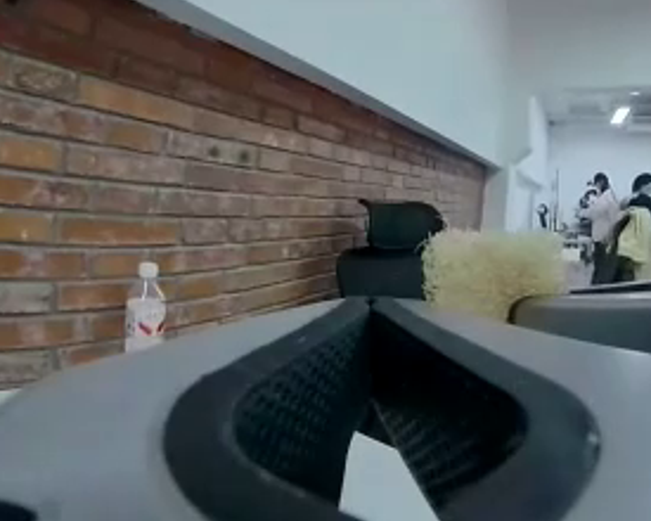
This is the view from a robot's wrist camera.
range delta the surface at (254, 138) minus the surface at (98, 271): 207 mm.
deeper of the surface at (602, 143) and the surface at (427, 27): The surface at (602, 143).
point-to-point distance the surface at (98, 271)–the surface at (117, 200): 132 mm.
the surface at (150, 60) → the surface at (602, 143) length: 5602 mm.
